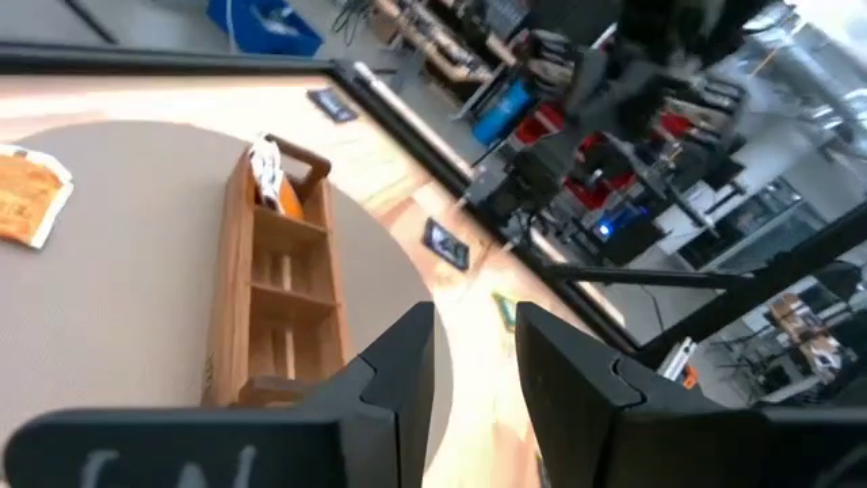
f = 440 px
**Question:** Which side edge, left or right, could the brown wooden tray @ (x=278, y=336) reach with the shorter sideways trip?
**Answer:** left

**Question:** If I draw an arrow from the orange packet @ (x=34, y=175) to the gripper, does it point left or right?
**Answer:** right

